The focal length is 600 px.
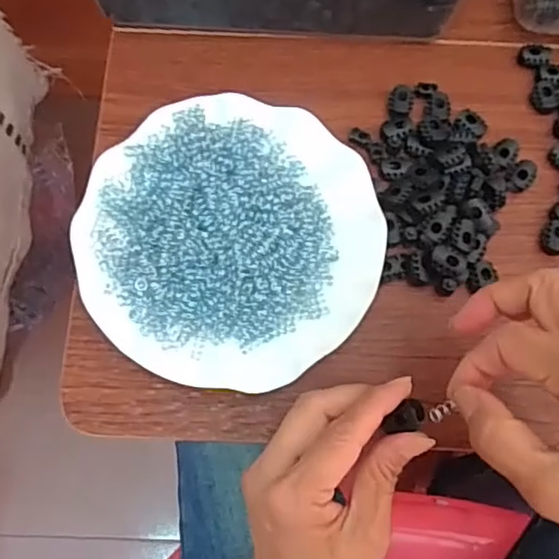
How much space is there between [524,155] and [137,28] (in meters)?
0.288

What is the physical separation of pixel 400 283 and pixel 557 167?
13.5cm

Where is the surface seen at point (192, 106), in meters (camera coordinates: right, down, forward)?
(-0.057, -0.112, 0.389)

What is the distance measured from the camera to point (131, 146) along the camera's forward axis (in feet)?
1.249

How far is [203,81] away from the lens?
43.7cm

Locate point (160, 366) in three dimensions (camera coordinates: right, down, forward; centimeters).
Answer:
(-6.8, 4.9, 33.9)

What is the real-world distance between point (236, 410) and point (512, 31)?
0.332 metres

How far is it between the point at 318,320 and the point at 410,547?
312 millimetres

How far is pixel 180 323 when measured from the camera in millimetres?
352

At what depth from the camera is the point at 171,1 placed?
1.347 ft

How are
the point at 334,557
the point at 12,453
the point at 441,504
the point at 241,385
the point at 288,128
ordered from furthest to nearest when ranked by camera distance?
the point at 12,453
the point at 441,504
the point at 288,128
the point at 241,385
the point at 334,557

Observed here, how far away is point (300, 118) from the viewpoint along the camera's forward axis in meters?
0.388

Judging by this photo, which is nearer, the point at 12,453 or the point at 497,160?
the point at 497,160

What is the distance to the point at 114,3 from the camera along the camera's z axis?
1.358 feet

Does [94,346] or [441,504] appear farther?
[441,504]

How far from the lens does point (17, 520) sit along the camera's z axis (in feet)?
3.059

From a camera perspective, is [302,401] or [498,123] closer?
[302,401]

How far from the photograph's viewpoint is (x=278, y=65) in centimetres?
44.3

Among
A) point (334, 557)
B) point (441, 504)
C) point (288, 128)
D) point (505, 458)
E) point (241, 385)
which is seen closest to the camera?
point (505, 458)

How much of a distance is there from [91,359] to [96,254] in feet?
0.213

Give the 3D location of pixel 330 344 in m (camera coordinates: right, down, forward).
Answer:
(0.030, 0.038, 0.348)

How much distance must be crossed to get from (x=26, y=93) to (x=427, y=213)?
0.395 m

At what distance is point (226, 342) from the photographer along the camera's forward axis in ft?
1.160
